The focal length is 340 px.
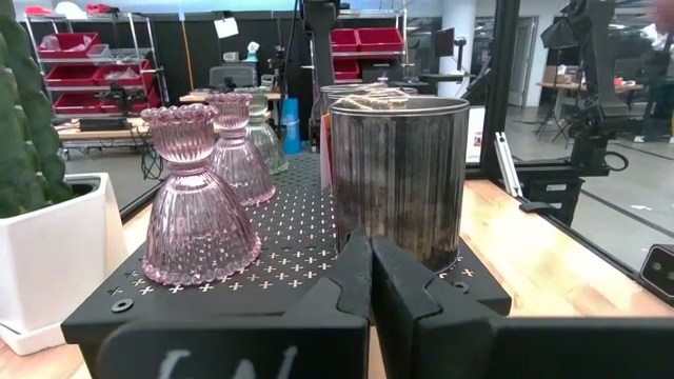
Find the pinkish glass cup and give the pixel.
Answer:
(201, 201)

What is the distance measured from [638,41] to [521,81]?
118.0cm

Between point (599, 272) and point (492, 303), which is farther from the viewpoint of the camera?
point (599, 272)

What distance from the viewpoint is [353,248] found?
0.303 feet

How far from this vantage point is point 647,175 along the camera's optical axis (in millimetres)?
3315

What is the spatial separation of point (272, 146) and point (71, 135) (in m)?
3.71

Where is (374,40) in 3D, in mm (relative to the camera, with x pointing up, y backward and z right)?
(1433, -3197, 326)

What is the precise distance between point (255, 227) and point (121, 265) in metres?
0.09

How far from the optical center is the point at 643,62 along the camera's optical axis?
12.418 feet

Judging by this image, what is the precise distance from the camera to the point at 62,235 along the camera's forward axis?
1.003ft

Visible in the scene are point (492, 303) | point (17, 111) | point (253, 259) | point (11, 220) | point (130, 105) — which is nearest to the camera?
point (492, 303)

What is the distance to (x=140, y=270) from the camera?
200mm

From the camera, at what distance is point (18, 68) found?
0.30 meters

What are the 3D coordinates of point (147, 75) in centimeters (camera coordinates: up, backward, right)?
(125.7, -361.3, -205.0)

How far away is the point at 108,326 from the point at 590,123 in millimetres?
930

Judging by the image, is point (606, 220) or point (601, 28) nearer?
point (601, 28)

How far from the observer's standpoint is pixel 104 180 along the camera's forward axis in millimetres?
361

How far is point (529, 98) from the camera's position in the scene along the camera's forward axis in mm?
4532
